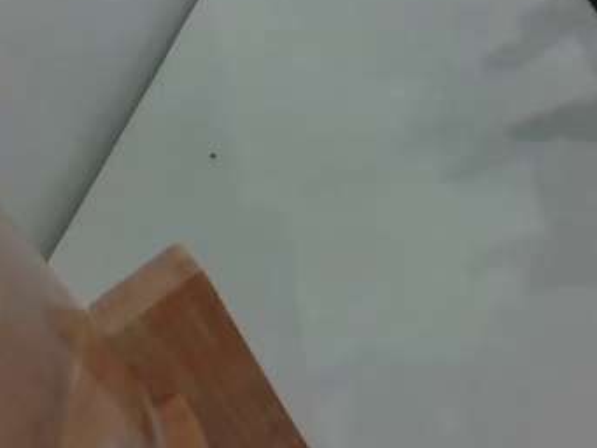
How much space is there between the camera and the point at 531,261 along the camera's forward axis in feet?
1.384

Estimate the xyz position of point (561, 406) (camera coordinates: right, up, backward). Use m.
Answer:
(0.093, -0.065, -0.385)

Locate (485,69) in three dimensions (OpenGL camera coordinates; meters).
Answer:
(0.084, 0.070, -0.485)

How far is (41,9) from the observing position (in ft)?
1.592

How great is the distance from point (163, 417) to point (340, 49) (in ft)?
0.861

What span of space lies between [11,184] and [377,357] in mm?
189

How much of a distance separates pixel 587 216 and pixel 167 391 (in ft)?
0.661

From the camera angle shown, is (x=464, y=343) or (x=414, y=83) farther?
(x=414, y=83)

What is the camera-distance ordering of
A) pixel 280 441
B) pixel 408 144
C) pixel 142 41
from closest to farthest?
pixel 280 441 → pixel 408 144 → pixel 142 41

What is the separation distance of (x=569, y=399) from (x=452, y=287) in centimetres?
6.4

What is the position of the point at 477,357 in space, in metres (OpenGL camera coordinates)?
(0.067, -0.050, -0.404)

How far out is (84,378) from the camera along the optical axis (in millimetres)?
252

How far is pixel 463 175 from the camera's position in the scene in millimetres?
454

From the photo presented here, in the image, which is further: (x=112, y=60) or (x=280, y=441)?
(x=112, y=60)

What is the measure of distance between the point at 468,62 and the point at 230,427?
0.230m

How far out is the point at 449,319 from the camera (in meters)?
0.416

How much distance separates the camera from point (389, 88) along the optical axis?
493mm

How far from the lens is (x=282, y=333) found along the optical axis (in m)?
0.431

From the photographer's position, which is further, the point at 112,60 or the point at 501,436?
the point at 112,60

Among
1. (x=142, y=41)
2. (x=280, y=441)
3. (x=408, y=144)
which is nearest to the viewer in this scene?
(x=280, y=441)

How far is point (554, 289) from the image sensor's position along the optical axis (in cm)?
41.2

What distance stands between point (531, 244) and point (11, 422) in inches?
10.14

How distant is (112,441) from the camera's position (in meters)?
0.257
